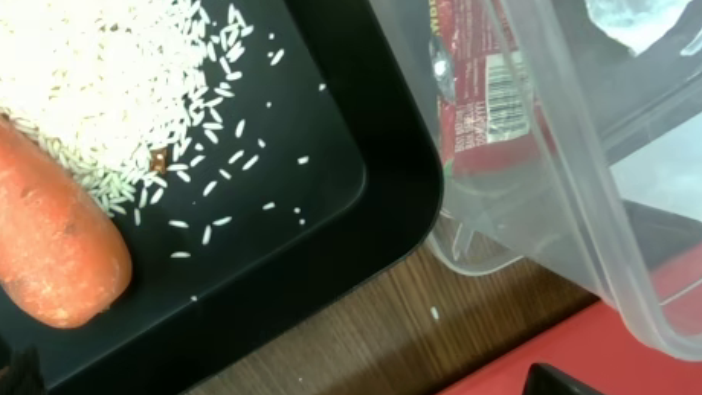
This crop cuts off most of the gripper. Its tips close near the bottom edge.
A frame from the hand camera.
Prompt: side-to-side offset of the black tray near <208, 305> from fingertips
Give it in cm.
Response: Left by 2.8 cm

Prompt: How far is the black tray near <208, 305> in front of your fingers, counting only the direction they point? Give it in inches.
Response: Roughly 3.2 in

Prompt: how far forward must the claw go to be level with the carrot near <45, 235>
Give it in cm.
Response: Roughly 5.3 cm

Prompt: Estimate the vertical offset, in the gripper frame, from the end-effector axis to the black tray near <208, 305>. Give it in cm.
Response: Down by 3.9 cm

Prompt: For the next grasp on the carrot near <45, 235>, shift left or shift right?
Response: Left

